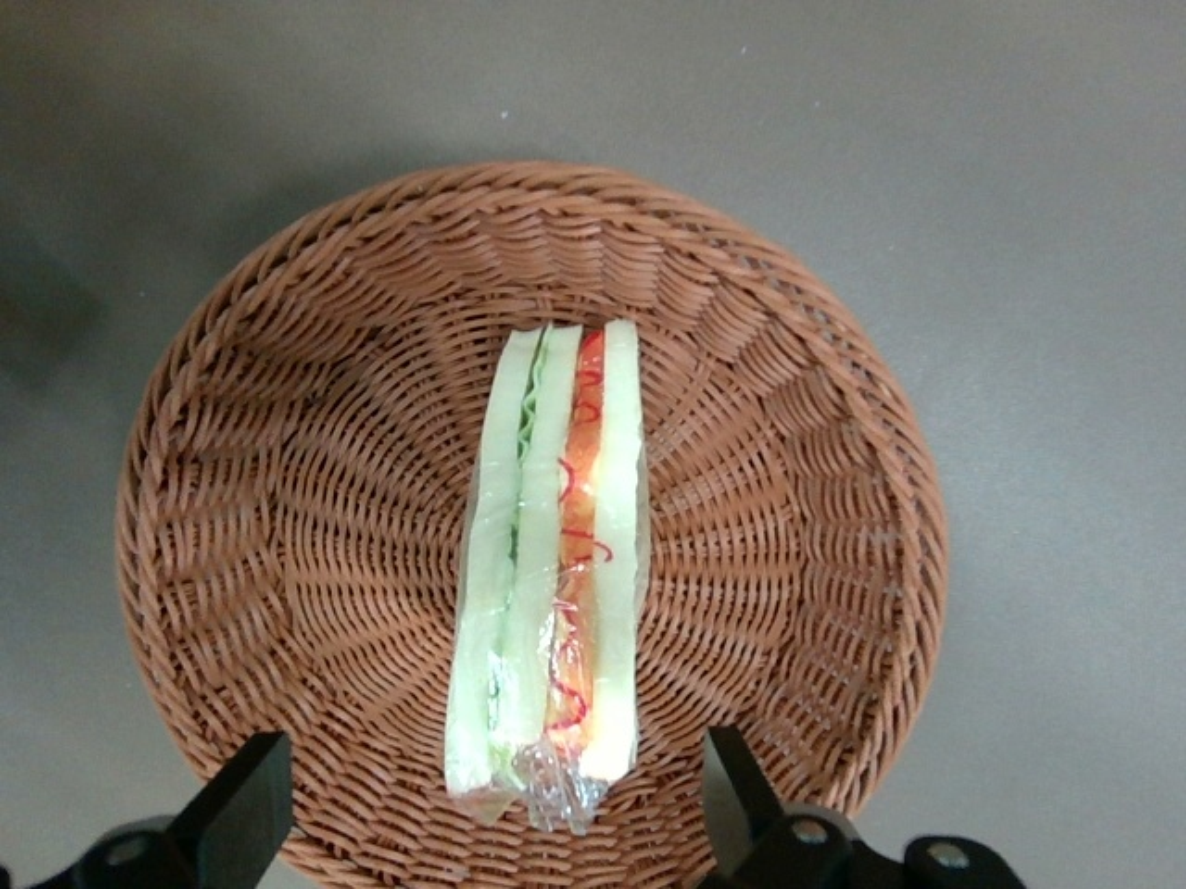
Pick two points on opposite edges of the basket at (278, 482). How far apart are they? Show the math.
Real size ≈ 27.8 cm
Edges: (117, 525), (946, 525)
Size in pixels = 946 - 117 = 829 px
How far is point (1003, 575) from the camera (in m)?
0.289
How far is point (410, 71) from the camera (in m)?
0.261
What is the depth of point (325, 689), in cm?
29.0
